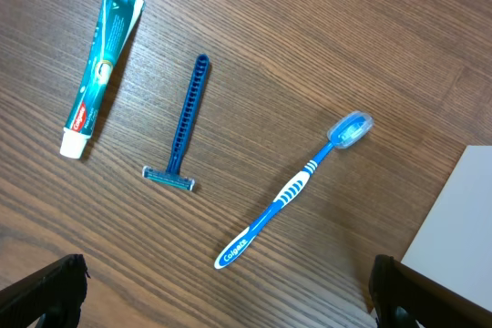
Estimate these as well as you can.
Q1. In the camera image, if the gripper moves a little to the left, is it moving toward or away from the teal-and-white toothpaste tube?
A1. Toward

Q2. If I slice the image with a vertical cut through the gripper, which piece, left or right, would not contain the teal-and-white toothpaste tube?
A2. Right

